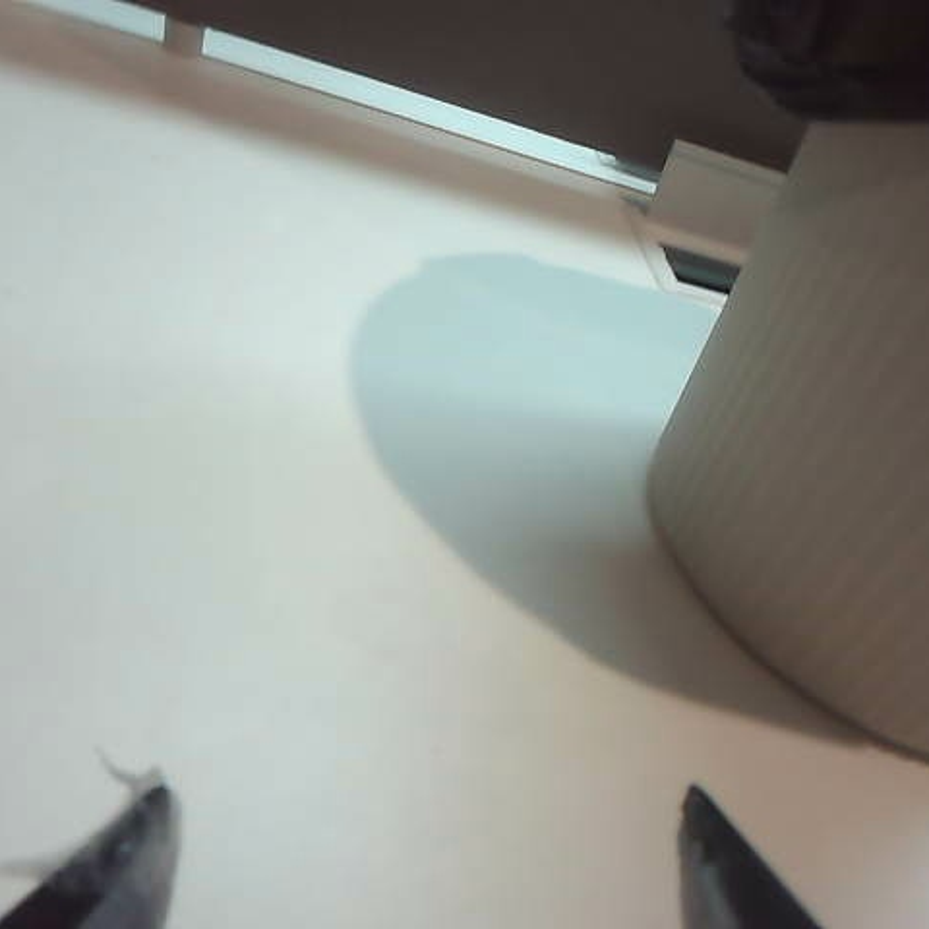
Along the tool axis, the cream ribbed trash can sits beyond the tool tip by 15.0 cm.
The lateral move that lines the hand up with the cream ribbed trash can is 11.2 cm right.
